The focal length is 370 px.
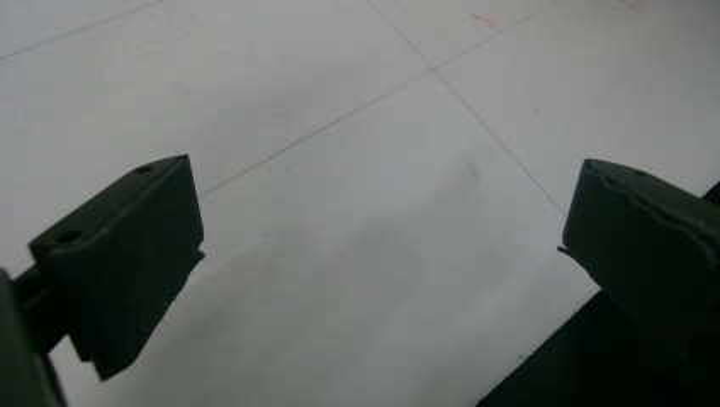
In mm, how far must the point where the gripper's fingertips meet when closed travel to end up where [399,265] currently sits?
34

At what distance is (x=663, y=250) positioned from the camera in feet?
0.203

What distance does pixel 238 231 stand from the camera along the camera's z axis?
4.95 inches

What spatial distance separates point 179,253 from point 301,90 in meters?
0.095

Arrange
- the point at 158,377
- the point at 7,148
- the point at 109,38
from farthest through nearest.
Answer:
the point at 109,38
the point at 7,148
the point at 158,377

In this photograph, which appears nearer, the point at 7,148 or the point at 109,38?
the point at 7,148

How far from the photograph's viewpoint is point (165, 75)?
0.146 m

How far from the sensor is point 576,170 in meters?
0.149

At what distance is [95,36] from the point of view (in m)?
0.149

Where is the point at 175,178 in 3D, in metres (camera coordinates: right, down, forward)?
(-0.036, -0.005, 0.072)

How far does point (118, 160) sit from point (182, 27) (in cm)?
6.5

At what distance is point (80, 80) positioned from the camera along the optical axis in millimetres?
141

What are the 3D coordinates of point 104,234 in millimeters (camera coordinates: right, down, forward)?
(-39, 5, 56)

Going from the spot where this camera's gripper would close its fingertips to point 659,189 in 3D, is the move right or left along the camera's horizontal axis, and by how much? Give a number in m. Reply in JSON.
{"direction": "right", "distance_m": 0.051}

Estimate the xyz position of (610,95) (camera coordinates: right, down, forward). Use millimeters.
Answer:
(114, -49, 166)

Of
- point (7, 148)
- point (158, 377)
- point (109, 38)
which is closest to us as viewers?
point (158, 377)

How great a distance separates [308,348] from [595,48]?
0.613 ft

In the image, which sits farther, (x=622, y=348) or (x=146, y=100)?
(x=146, y=100)

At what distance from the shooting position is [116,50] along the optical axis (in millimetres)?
148

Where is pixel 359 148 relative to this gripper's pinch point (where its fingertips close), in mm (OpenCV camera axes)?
(-5, -17, 35)

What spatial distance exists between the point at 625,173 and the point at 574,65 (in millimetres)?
123

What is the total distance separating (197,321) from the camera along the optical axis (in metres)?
0.114

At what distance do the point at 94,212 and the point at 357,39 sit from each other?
0.133 metres

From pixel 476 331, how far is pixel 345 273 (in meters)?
0.047

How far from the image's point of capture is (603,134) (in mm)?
157

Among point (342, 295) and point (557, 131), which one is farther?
point (557, 131)

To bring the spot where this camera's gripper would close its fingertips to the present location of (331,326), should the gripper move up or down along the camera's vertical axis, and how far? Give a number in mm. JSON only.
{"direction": "down", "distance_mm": 44}
